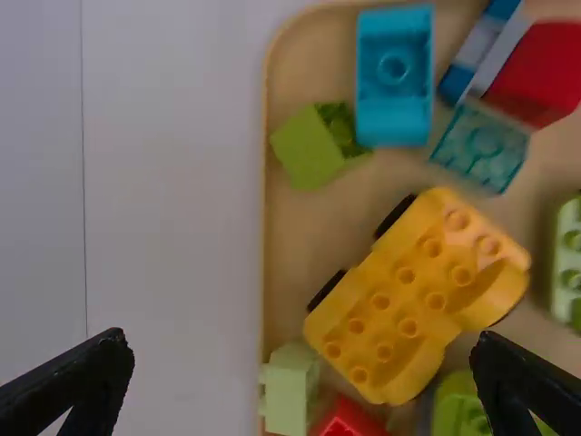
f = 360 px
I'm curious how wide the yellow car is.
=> 5.3 centimetres.
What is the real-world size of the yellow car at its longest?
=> 9.8 centimetres.
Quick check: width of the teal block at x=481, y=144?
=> 3.4 centimetres.
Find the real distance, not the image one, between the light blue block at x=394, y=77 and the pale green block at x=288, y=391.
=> 15.5 centimetres.
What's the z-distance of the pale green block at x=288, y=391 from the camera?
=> 16.9 centimetres.
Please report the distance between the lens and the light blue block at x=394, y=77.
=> 16.1 centimetres.
